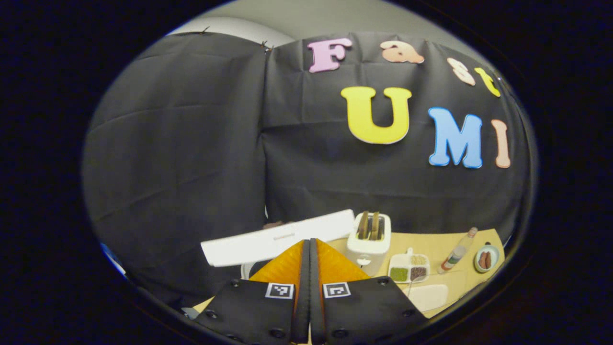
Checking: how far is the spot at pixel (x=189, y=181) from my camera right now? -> 57.9 cm
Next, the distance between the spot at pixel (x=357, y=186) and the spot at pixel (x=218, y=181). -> 75.4 cm
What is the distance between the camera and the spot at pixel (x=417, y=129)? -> 58.3 cm
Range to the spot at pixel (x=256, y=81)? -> 82.4 cm
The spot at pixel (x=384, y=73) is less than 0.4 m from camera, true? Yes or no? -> no
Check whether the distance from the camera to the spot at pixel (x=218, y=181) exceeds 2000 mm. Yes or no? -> no
